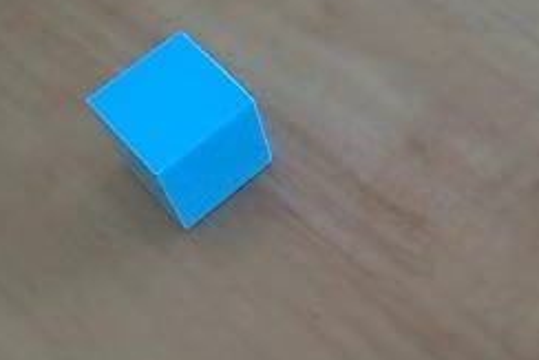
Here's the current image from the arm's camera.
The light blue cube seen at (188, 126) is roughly 0.032m across.
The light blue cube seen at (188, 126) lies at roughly 0.205m from the camera.
